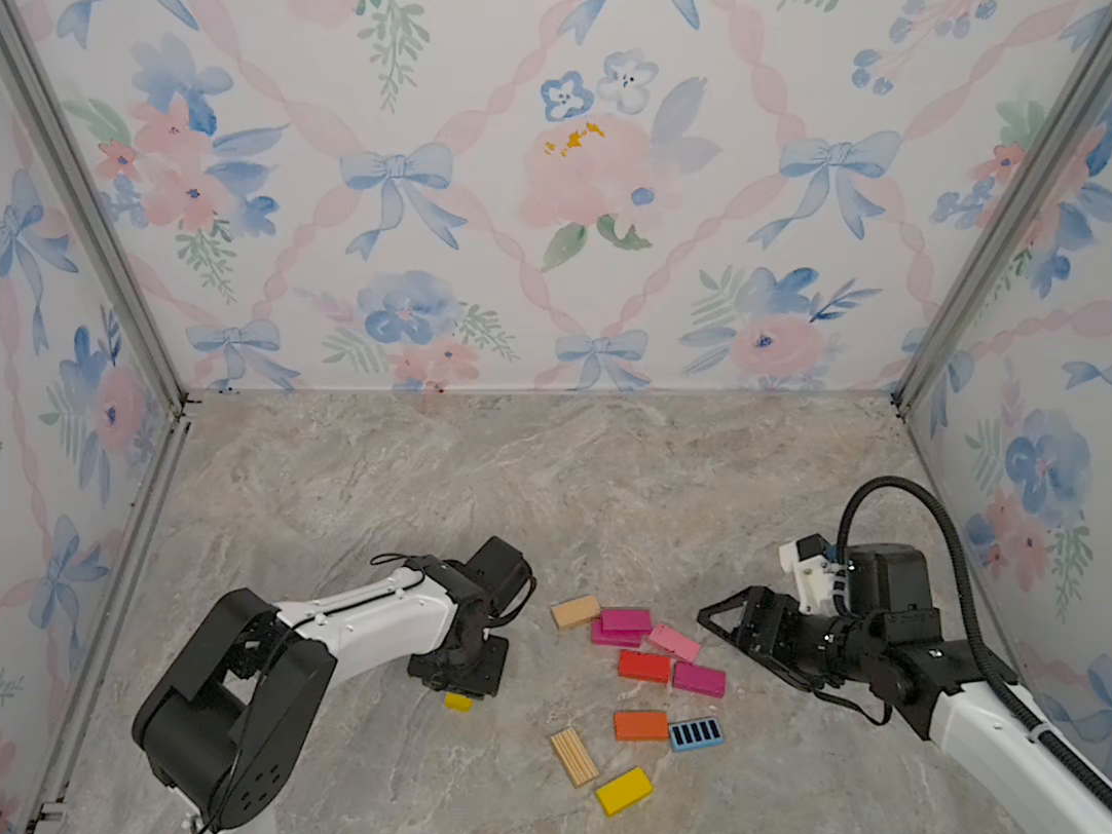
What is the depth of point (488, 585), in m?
0.757
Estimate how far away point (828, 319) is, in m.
1.166
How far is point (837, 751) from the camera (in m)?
0.884
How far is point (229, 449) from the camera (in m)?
1.170
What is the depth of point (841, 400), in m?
1.240
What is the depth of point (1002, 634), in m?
1.030
